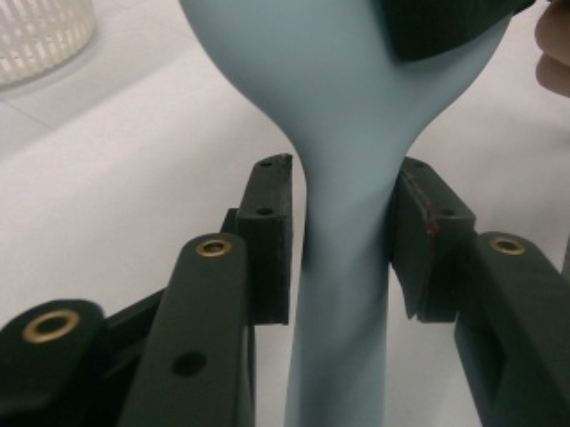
The distance between the lens and the hairbrush handle seen at (342, 267) is 8.5 cm.
The distance between the lens and the point at (255, 86) is 7.8 cm.
The distance between the lens and the point at (15, 59) is 23.7 cm.
The distance between the lens and the point at (40, 128) is 22.8 cm.
The distance between the lens and the point at (353, 356) is 8.3 cm.
The distance between the lens and the point at (50, 24) is 24.1 cm.
Depth-wise, of the point at (494, 134) and the point at (175, 386), the nearer is the point at (175, 386).
The distance of the point at (175, 386) from the hairbrush handle seen at (342, 267) is about 4.7 cm.
